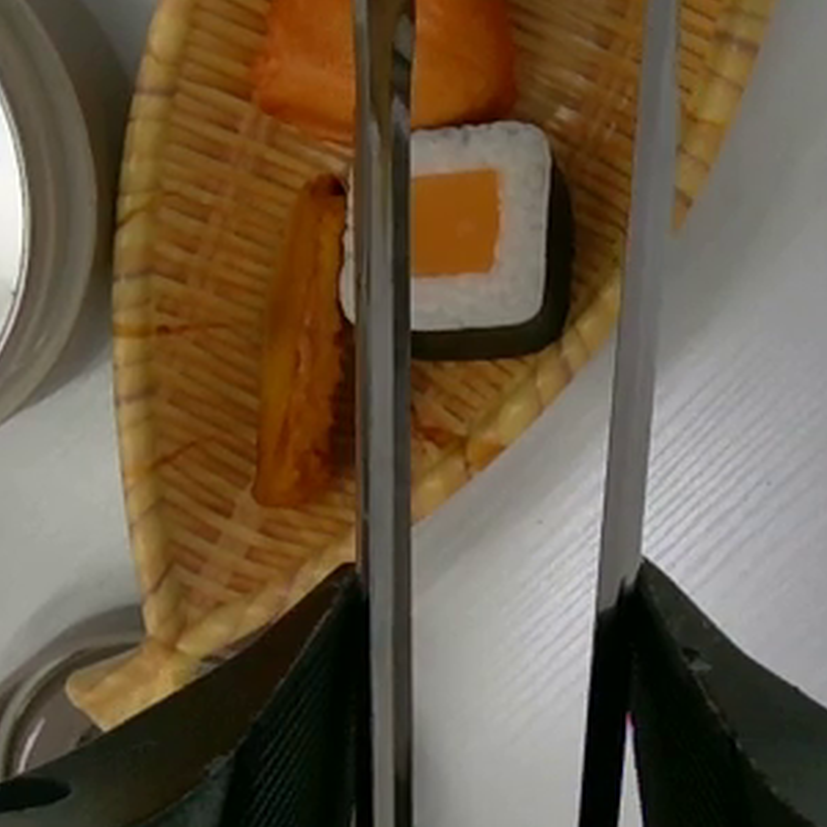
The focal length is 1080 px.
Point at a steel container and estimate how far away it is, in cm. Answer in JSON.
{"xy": [56, 180], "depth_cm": 19.6}
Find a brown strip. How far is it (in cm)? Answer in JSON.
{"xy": [304, 345], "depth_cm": 21.3}
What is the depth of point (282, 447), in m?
0.220
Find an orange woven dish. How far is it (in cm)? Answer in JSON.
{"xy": [194, 210], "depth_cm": 21.9}
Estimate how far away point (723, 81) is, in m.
0.200
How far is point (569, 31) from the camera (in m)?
0.219
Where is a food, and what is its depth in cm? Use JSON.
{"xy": [458, 235], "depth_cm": 20.2}
